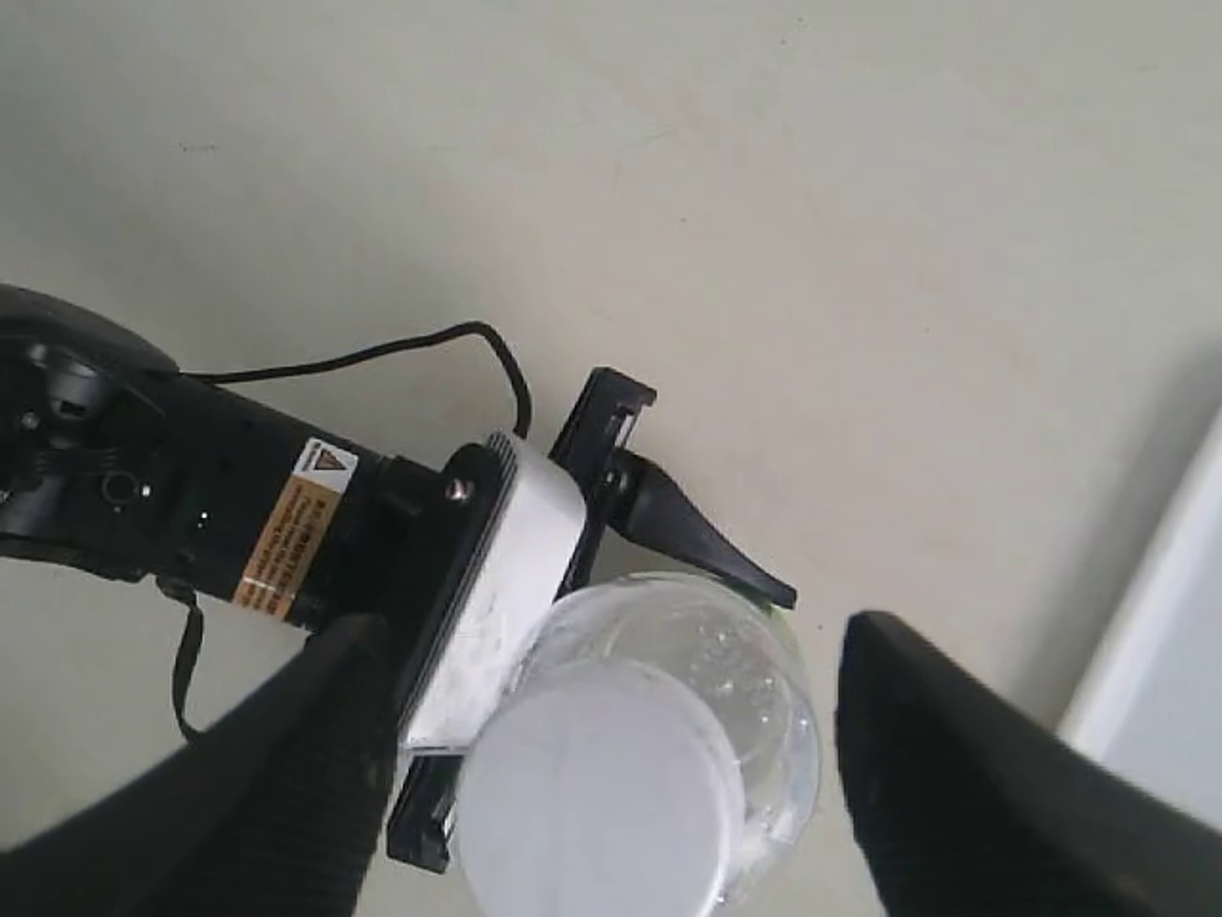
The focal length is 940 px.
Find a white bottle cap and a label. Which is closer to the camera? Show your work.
White bottle cap: pixel (600, 791), depth ~ 12.9 cm
Label: pixel (294, 530), depth ~ 26.7 cm
Comparison: 12.9 < 26.7
Closer to the camera: white bottle cap
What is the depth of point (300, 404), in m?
0.41
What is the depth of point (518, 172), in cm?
41.0
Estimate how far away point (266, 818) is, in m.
0.08
